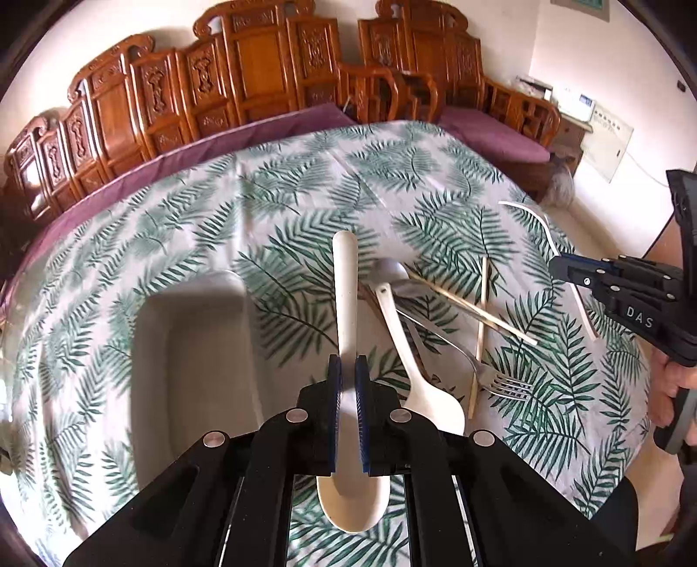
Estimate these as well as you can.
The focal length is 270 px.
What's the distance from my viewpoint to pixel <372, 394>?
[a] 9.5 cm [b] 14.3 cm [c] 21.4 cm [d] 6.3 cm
[a] 9.5 cm
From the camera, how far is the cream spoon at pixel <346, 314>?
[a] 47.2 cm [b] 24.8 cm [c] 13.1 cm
[c] 13.1 cm
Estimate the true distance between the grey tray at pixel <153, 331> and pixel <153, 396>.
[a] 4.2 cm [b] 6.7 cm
[b] 6.7 cm
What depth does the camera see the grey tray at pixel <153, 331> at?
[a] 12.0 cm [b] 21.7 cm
[b] 21.7 cm
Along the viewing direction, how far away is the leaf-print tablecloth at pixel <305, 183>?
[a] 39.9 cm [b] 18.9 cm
[a] 39.9 cm
